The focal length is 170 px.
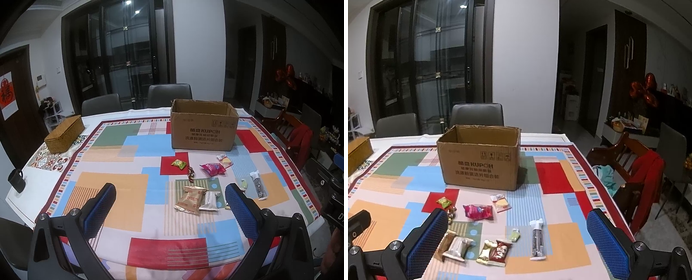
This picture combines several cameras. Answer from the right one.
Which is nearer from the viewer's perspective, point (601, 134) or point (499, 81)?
point (499, 81)

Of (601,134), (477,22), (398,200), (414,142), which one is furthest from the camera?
(601,134)

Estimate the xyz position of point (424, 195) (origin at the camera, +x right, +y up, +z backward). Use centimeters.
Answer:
(-29.4, -16.3, -44.2)

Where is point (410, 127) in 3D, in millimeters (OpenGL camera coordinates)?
(-718, 100, -955)

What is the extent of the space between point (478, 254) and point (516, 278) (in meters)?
0.098

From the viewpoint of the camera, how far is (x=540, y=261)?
0.283 meters

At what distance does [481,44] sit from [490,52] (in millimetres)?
167

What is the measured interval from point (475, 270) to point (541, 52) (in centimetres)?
159.5

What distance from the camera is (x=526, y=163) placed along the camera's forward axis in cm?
64.3

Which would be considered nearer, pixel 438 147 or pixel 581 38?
pixel 438 147

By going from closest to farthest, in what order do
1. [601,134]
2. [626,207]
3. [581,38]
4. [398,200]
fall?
[398,200], [626,207], [601,134], [581,38]

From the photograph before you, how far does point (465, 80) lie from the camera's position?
1562 mm

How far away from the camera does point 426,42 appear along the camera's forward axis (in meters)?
1.376

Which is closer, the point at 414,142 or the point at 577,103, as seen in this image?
the point at 414,142

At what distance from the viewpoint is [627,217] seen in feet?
2.091

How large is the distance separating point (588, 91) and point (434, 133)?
2.974m

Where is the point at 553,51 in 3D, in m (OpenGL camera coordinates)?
(0.310, 0.828, -1.409)

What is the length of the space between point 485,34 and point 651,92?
2.528m

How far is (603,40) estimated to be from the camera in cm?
240.8

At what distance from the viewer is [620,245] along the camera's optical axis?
0.199ft

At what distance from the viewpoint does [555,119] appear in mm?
3693

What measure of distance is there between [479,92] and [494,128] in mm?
1199

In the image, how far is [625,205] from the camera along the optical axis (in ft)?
1.998
